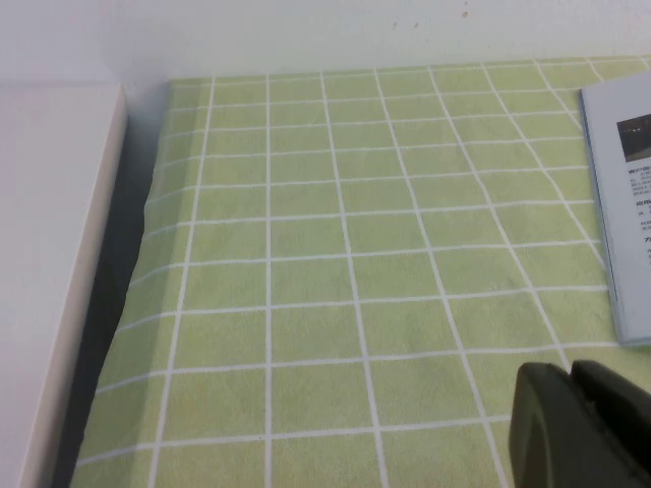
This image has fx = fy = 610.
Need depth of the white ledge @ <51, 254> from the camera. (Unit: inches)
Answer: 15.5
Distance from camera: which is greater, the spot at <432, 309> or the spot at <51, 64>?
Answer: spot at <51, 64>
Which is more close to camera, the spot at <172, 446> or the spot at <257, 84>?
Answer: spot at <172, 446>
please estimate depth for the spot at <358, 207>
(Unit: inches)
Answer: 16.5
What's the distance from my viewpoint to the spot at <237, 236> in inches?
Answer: 15.7
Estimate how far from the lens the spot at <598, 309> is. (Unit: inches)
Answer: 13.5
